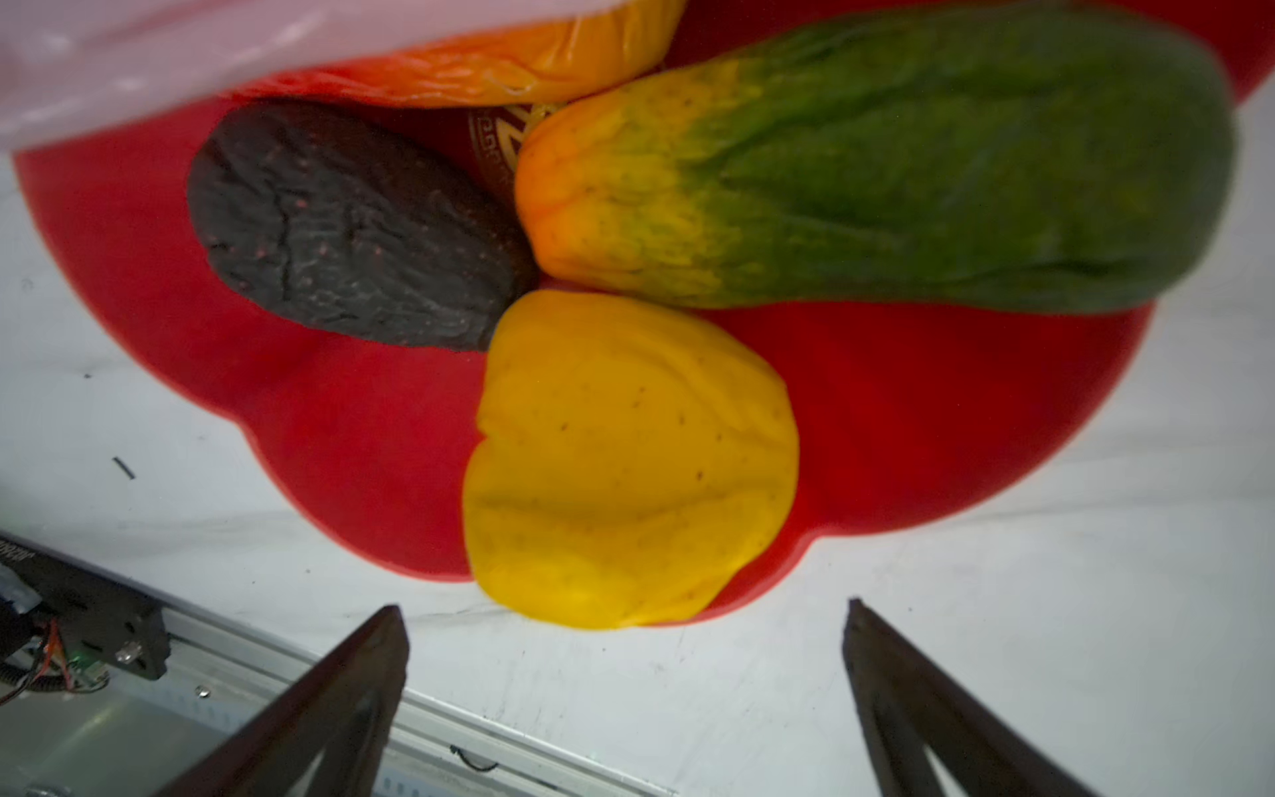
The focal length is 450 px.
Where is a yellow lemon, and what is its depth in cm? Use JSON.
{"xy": [628, 455], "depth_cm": 7.7}
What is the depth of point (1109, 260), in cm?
6.1
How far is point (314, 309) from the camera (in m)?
0.108
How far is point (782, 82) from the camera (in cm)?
6.9
